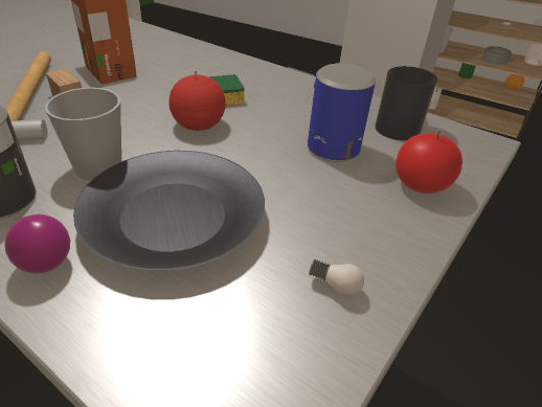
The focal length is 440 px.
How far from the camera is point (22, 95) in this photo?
0.65m

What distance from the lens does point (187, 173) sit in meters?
0.54

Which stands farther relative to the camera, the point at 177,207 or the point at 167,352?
the point at 177,207

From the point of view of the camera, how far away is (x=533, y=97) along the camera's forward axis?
220.7 centimetres

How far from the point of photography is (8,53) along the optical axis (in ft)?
2.74

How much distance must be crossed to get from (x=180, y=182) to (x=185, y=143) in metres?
0.10

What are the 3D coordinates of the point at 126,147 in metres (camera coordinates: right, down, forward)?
(-0.202, -0.079, 0.599)

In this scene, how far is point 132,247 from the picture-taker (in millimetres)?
441

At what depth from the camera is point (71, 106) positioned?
53.0 cm

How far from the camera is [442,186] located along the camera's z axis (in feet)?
1.71

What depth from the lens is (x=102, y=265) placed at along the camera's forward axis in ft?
1.41

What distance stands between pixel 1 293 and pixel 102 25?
1.576ft

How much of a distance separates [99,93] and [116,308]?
0.926 ft

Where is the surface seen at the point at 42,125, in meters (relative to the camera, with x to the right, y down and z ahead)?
(-0.317, -0.109, 0.592)

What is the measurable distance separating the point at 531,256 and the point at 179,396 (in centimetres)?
179.6

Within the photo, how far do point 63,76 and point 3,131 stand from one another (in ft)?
0.91

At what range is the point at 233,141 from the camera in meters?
0.62

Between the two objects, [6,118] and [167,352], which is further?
[6,118]

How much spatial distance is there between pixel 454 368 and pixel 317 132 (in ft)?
3.60

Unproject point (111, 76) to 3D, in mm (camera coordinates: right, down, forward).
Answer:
(-278, -220, 752)
